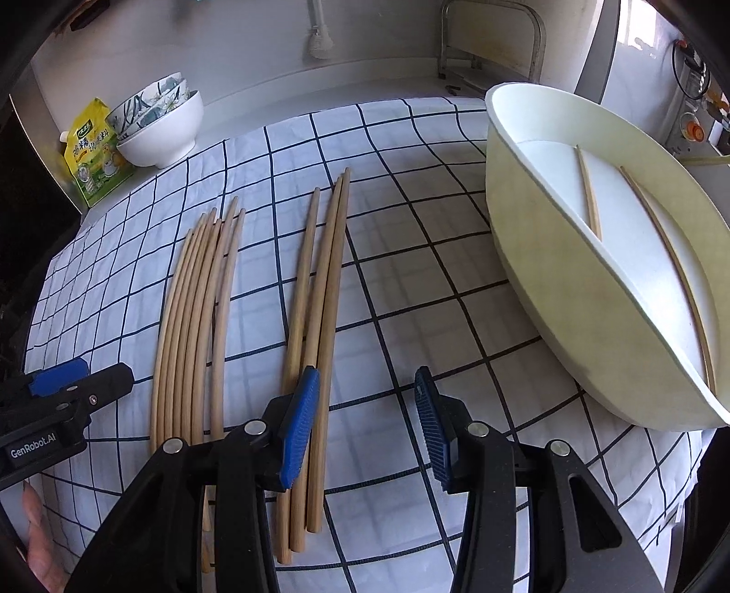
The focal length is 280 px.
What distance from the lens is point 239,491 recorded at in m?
0.051

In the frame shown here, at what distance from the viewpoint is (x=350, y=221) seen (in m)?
0.182

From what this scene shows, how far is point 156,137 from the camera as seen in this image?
0.217m

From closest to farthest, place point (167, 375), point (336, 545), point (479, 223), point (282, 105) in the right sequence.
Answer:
1. point (336, 545)
2. point (167, 375)
3. point (479, 223)
4. point (282, 105)

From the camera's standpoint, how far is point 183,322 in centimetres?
15.0

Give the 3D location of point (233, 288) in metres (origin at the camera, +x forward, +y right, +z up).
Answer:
(0.164, -0.085, 0.014)

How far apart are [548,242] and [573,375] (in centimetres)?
7.3

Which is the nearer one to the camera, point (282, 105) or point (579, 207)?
point (579, 207)

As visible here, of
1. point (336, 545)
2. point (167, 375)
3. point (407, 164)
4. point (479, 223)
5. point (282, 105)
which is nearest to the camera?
point (336, 545)

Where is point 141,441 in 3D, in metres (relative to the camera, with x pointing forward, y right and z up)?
(0.118, -0.141, -0.082)

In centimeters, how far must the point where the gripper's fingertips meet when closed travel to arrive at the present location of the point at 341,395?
1.3

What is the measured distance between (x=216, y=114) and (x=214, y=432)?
449 mm

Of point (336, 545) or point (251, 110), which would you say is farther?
point (251, 110)

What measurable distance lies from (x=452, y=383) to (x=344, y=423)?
55 mm

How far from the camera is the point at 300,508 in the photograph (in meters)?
0.102

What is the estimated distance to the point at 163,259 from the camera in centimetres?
18.5

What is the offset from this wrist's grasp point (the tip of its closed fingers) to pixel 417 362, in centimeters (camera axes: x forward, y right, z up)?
(0.5, 2.4, 1.1)

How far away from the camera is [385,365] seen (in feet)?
0.444

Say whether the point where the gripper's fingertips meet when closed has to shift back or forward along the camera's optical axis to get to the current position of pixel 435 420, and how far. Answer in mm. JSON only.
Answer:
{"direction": "back", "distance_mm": 46}

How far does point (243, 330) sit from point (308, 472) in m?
0.086

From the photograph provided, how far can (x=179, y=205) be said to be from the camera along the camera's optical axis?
0.706 feet

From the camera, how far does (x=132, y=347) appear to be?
149 mm

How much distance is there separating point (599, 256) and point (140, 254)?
309 millimetres

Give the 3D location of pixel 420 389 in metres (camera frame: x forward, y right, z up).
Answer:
(0.108, 0.022, -0.032)

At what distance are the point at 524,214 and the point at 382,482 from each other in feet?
0.425

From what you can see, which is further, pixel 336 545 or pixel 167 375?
pixel 167 375

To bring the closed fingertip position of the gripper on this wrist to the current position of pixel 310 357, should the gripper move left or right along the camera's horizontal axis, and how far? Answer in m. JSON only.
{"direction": "left", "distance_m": 0.029}
